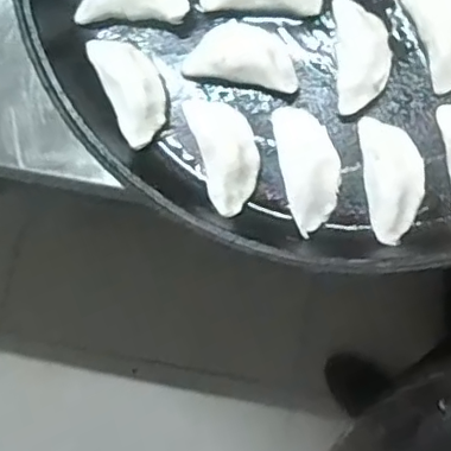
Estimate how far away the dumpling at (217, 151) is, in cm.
52.5
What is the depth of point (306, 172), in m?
0.512
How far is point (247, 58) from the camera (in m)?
0.530
